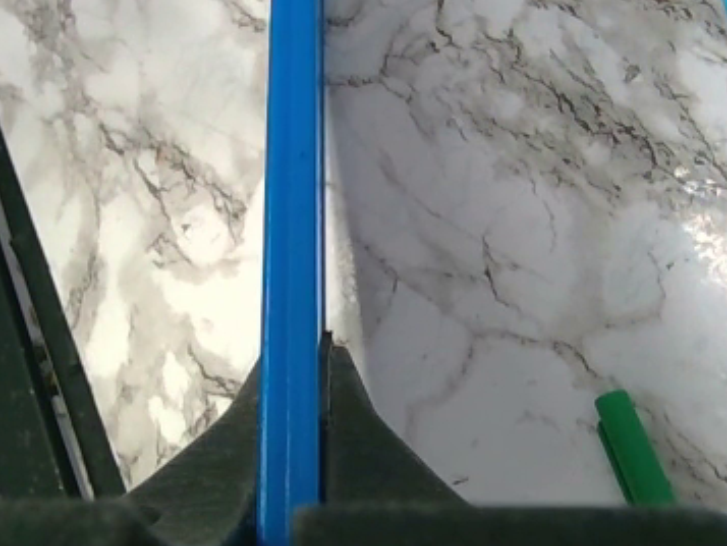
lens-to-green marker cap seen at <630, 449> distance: 248 mm
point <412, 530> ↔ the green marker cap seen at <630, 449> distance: 233 mm
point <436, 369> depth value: 295 mm
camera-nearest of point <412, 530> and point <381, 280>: Point <412, 530>
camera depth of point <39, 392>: 400 mm
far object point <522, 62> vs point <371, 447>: Point <522, 62>
